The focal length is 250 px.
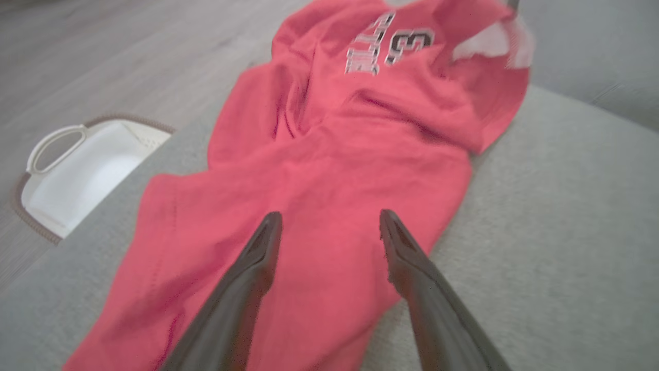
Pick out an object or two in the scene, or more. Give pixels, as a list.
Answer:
- white basket (93, 170)

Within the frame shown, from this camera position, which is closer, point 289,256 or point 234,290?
point 234,290

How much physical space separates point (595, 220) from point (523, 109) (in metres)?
0.125

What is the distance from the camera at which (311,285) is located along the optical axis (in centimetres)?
11.6

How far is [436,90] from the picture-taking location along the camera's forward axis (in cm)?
17.2

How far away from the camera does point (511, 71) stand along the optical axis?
0.180 m

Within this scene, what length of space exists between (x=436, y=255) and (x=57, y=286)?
8.95 inches

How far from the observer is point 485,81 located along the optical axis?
0.190 metres

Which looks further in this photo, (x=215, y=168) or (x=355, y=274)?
(x=215, y=168)

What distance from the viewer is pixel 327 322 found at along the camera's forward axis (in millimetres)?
107

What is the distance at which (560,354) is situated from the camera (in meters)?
0.114

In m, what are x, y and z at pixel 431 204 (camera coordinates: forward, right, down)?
(0.142, 0.057, 0.004)

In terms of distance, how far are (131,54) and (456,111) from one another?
1242 mm

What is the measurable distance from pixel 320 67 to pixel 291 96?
3.7cm

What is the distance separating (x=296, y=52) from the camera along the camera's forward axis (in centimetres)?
21.7

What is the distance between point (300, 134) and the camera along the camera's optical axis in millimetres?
171

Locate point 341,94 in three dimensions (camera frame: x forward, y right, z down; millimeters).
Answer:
(179, 8, -73)

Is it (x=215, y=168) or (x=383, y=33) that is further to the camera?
(x=383, y=33)
